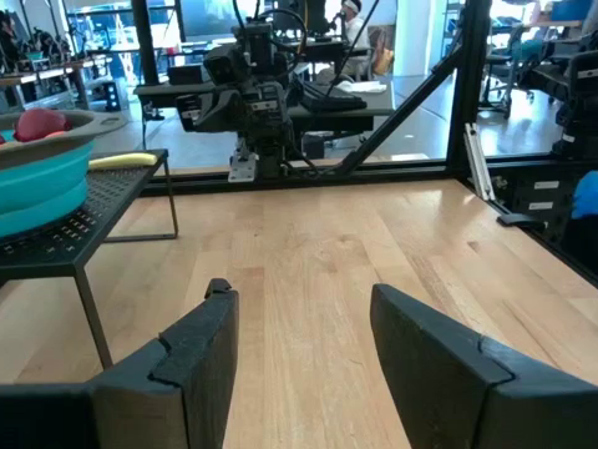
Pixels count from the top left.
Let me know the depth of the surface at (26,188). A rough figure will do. 28cm
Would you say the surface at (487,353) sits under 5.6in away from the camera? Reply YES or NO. YES
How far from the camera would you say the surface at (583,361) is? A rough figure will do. 37cm
